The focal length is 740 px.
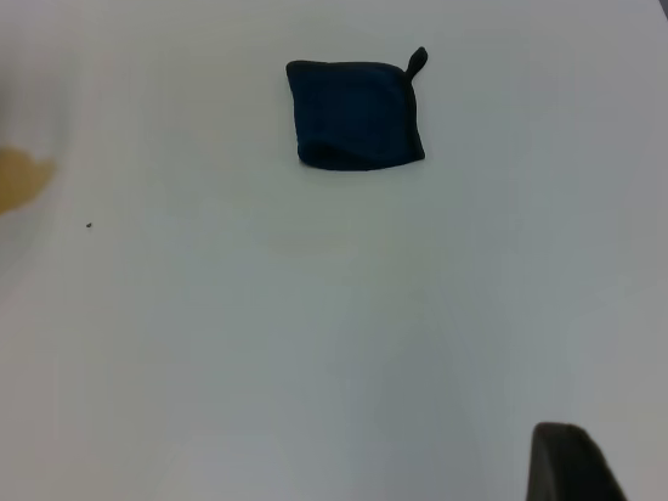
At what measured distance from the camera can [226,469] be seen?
0.47m

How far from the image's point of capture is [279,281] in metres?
0.55

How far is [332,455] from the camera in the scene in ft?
1.57

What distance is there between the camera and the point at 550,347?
0.52 m

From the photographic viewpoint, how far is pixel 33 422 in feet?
1.61

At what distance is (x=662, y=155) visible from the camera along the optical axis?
2.034ft

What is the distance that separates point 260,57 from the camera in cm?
69.0

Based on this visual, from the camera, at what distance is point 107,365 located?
1.689 feet

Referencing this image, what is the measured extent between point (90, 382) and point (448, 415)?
0.803 ft

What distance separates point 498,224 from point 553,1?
28.0cm

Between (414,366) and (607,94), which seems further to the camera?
(607,94)

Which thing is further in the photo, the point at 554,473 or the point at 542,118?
the point at 542,118

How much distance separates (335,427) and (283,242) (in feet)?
0.51

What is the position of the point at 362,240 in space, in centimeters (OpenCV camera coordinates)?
(2.2, -0.8, 57.4)

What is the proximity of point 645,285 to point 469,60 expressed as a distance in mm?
265

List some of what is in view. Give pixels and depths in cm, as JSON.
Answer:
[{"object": "rag", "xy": [357, 111], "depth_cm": 63.6}]

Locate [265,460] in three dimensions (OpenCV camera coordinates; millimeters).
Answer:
(-44, 136, 476)

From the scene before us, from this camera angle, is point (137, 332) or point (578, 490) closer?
point (578, 490)
